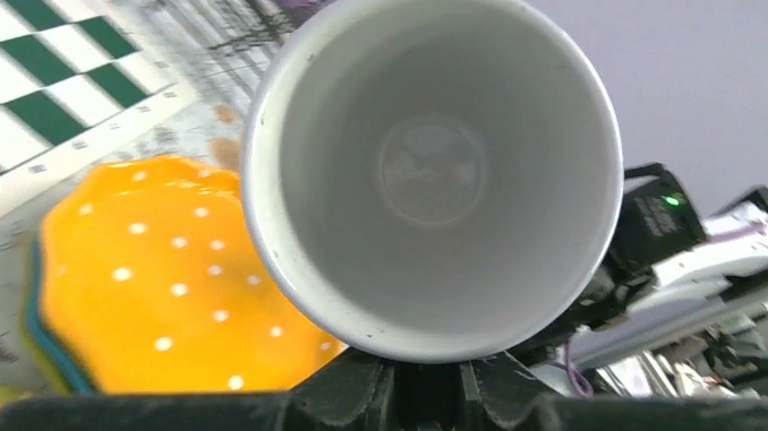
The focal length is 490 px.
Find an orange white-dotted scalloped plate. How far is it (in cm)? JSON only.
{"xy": [168, 312], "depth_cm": 28.4}
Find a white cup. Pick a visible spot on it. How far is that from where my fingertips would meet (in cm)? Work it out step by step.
Where the fingertips would meet: pixel (429, 312), depth ≈ 14.9 cm
White cup: pixel (432, 172), depth ≈ 13.7 cm
Forward = object depth - fingertip depth = 13.7 - 14.9 = -1.2 cm
Right of the fingertips ≈ 0.1 cm
Down from the fingertips ≈ -4.1 cm
Distance = sqrt(forward^2 + right^2 + down^2) = sqrt((-1.2)^2 + 0.1^2 + (-4.1)^2) = 4.3 cm
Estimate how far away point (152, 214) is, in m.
0.311
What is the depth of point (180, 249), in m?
0.314
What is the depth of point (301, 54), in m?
0.082
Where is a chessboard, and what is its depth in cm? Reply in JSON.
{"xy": [65, 86], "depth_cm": 35.3}
